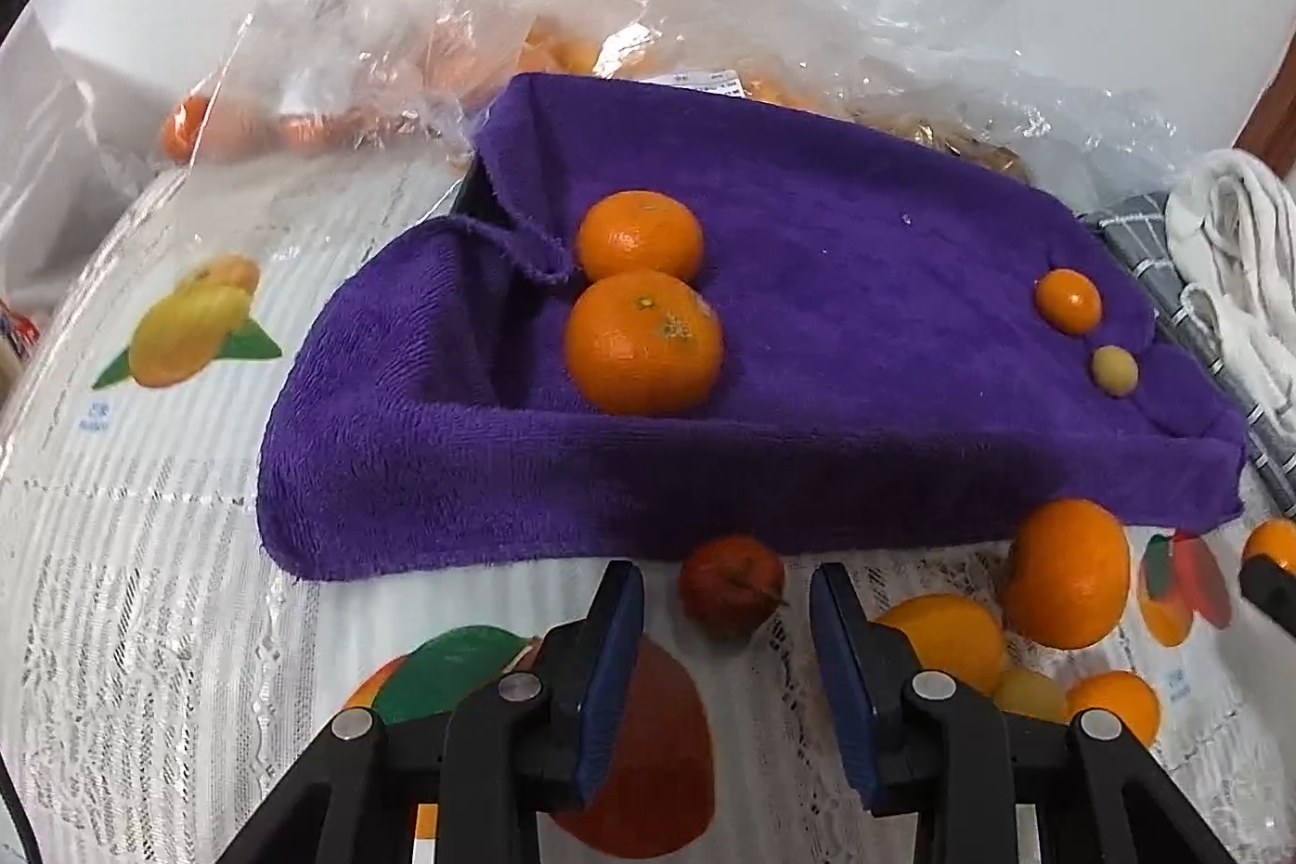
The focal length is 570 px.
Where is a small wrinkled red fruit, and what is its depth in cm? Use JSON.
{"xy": [731, 584], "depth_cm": 11.6}
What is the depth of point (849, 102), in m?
0.289
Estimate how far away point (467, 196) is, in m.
0.149
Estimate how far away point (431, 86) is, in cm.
19.9
